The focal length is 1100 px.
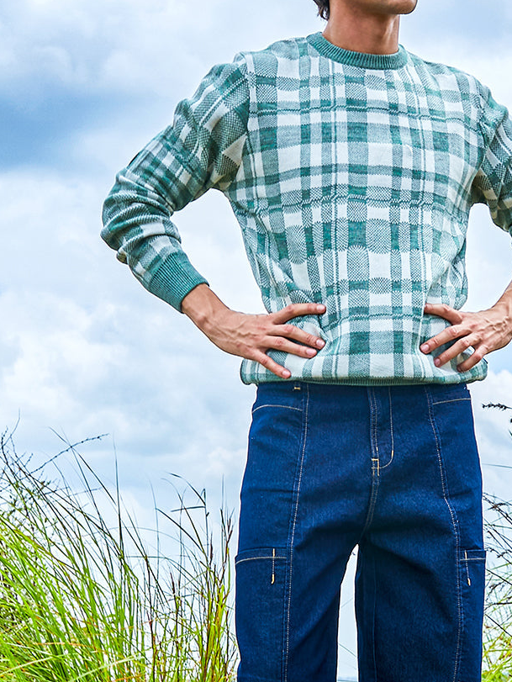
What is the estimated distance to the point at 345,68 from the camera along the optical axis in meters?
2.73

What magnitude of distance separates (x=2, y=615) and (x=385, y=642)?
1.57 meters

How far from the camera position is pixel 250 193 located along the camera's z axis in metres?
2.71

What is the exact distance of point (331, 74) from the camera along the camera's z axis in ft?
8.88

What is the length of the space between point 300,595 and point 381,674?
13.2 inches

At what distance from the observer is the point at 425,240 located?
8.56 ft

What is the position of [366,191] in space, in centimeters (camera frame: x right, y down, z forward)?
(26, -35, 258)

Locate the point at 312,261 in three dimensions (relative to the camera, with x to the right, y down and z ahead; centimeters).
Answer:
(13, -18, 256)

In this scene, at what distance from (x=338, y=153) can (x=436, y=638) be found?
3.78 ft

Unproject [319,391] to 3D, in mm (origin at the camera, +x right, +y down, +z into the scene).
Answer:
(144, 114, 2471)

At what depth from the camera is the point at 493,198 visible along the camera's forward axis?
3.01 meters

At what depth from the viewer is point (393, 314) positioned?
2.49 metres

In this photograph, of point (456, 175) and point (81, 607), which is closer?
point (456, 175)

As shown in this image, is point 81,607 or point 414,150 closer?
point 414,150

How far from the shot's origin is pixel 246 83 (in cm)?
271

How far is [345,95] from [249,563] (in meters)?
1.13

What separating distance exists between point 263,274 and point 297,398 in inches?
13.9

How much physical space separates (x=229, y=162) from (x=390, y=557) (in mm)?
1040

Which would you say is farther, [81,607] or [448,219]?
[81,607]

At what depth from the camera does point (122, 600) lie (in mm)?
3405

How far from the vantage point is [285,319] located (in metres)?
2.52
